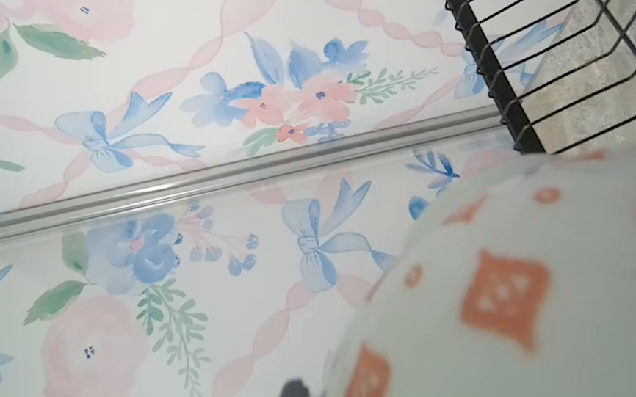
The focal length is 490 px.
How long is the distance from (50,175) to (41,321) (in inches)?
7.59

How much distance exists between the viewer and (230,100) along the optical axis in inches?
26.01

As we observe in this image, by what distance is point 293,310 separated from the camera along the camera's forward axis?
0.733 m

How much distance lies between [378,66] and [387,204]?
0.223 meters

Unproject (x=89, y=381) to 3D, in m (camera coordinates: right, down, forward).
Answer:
(-0.303, 0.222, 0.697)

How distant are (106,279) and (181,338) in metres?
0.143

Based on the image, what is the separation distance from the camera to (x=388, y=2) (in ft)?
1.850

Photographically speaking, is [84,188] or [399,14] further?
[84,188]

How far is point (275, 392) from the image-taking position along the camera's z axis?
689 millimetres

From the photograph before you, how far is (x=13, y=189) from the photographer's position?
2.389 ft

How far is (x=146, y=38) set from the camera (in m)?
0.536

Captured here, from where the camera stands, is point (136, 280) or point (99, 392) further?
point (136, 280)

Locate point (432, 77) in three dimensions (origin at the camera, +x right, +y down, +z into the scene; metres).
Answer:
(0.170, -0.171, 0.716)

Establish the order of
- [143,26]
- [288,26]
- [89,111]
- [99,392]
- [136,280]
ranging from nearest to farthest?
[143,26], [288,26], [89,111], [99,392], [136,280]

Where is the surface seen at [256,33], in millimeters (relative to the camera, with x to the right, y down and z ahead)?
(-74, -185, 564)

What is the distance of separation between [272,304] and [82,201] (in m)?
0.331

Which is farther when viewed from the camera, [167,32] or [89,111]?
[89,111]

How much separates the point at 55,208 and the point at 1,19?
35.7 centimetres

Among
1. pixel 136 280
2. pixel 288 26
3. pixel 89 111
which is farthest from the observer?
pixel 136 280

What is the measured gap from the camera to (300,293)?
0.743 m

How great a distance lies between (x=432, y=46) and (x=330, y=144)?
0.233 m

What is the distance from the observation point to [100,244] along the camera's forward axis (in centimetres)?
77.5

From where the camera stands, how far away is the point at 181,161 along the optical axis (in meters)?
0.759
